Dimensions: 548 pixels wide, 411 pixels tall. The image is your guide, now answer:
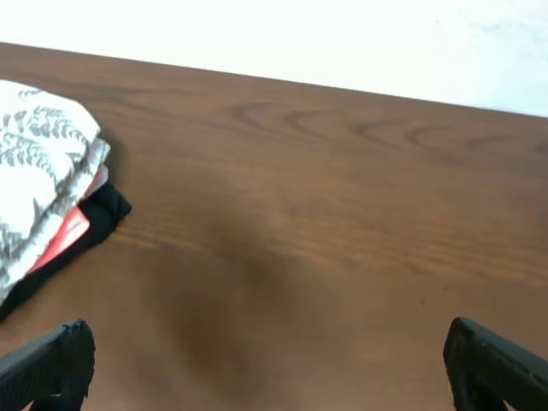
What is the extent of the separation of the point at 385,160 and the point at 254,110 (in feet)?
0.714

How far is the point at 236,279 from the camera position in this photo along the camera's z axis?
1.378ft

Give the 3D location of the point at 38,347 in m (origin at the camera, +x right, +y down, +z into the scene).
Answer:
(-0.048, 0.029, 0.073)

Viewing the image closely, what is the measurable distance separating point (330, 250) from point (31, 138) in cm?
34.0

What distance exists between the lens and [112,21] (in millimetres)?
570

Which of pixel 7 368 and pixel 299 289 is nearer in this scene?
pixel 7 368

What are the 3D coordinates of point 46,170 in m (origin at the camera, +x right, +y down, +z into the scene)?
(-0.195, -0.030, 0.309)

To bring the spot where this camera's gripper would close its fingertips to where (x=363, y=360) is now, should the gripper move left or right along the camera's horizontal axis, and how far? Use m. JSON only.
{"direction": "right", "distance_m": 0.097}

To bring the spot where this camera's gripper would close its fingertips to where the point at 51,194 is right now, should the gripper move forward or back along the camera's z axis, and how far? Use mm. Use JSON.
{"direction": "forward", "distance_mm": 213}

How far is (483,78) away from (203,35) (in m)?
0.473

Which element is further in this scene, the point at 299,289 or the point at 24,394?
the point at 299,289

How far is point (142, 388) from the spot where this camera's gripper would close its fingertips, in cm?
30.7

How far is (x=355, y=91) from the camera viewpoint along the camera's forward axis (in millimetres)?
655

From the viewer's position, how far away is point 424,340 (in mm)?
411

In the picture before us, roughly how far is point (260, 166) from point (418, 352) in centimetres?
30.1

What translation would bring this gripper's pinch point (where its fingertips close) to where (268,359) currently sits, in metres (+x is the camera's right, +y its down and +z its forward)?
(-0.002, 0.122, 0.280)

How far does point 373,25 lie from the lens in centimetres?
56.7

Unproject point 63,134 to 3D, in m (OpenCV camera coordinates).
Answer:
(-0.198, -0.067, 0.340)

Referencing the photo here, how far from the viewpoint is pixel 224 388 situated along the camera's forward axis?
35.3 cm

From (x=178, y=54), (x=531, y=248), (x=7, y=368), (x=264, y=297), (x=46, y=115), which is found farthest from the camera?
(x=178, y=54)

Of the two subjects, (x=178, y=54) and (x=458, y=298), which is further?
(x=178, y=54)

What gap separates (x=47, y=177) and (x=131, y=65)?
0.369m

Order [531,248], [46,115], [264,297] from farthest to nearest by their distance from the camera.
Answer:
[531,248], [264,297], [46,115]

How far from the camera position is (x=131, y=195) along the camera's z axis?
0.462 metres

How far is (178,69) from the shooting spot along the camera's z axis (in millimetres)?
621

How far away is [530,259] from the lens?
0.499 metres

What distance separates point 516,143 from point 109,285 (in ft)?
2.196
